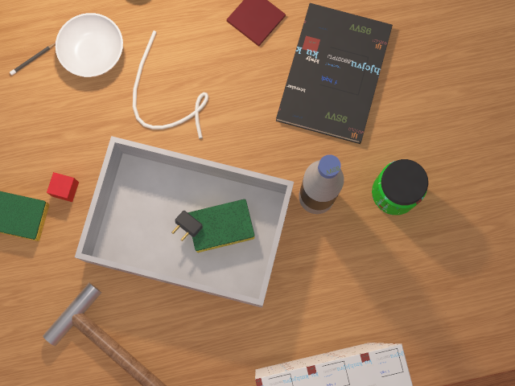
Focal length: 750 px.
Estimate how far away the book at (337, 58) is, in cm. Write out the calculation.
Physical size ~ 21.9 cm
Opposite edges: (318, 131), (350, 14)
Size in the image = sqrt((350 - 318)**2 + (131 - 14)**2) = 121 px
Distance = focal length * physical size / size in the image = 750 * 21.9 / 121 = 135.7 cm
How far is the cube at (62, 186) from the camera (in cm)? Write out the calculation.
Physical size ~ 4.1 cm
Opposite edges: (50, 183), (75, 191)
Size in the image = sqrt((75 - 50)**2 + (191 - 183)**2) = 26 px
Distance = focal length * physical size / size in the image = 750 * 4.1 / 26 = 118.3 cm
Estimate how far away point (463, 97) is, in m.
1.284
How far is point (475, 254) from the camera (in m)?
1.233
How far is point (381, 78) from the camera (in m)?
1.291
